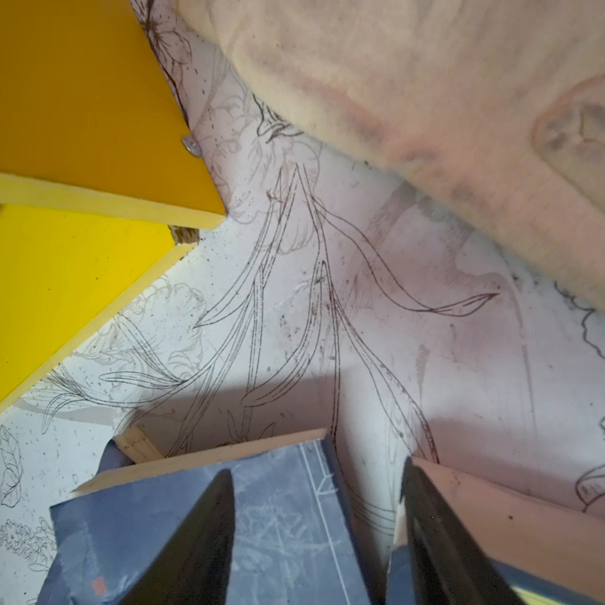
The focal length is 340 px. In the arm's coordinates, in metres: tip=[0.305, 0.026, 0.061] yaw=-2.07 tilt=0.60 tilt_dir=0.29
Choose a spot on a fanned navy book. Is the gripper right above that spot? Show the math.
Fanned navy book: pixel (294, 553)
Where the gripper would land: (369, 417)
Gap right in the image: about -0.022 m
Gap up in the image: about -0.045 m
Image right, in the arm's axes = (cos(yaw), sin(yaw)) = (cos(-2.07), sin(-2.07)) = (-0.479, -0.878)
Image up, in the arm's axes = (-sin(yaw), cos(yaw)) = (0.878, -0.479)
Move = gap right * image right + gap up * image up = -0.022 * (-0.479, -0.878) + (-0.045) * (0.878, -0.479) = (-0.029, 0.041) m
Target = tip + move = (0.305, 0.026) + (-0.029, 0.041) = (0.276, 0.067) m
Length of the move = sqrt((-0.029)^2 + 0.041^2) = 0.050 m
Lined up (within 0.02 m)? 0.050 >= 0.02, so no
